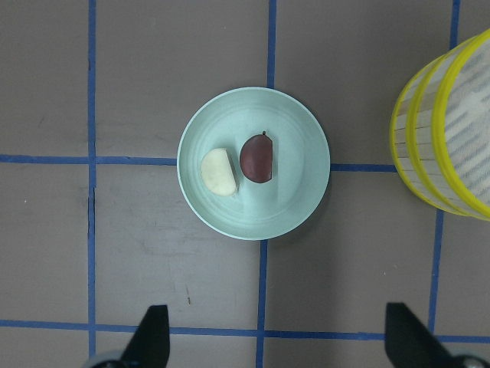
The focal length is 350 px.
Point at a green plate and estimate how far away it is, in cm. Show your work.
Location: (262, 211)
Opposite edges: (177, 163), (329, 163)
Size in pixels = 329 - 177 = 152 px
Physical size ≈ 20.0 cm
Depth = focal length × physical size / size in pixels = 350 × 20.0 / 152 = 46.1 cm
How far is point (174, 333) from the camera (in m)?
0.507
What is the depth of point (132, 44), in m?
0.477
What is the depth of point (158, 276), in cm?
50.1
